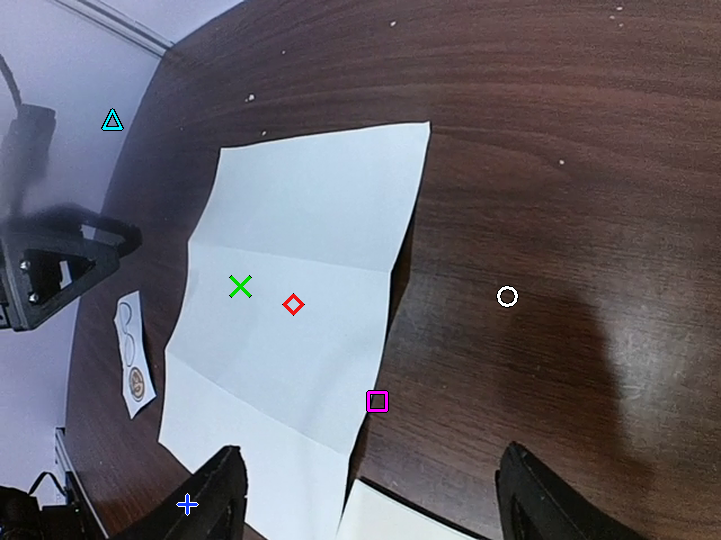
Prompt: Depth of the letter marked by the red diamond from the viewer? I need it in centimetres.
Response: 21.2

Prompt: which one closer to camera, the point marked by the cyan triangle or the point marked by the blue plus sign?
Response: point marked by the blue plus sign

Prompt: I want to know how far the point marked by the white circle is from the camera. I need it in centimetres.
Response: 14.8

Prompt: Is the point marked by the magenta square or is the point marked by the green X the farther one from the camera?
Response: point marked by the green X

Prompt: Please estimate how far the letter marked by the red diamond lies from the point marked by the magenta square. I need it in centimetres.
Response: 7.5

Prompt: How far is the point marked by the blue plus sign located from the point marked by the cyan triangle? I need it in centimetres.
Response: 67.9

